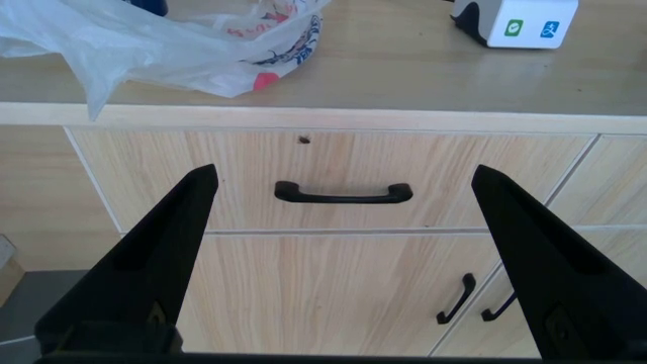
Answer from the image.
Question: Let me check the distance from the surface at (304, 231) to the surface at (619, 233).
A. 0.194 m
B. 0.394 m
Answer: B

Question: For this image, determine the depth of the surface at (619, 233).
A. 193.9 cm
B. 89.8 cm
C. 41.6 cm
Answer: C

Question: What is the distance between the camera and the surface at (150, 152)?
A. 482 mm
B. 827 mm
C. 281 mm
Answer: C

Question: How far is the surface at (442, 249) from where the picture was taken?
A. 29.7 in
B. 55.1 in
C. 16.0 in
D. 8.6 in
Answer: C

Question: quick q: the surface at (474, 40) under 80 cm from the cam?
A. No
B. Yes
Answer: B

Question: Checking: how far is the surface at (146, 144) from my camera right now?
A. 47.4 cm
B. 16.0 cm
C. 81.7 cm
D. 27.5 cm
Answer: D

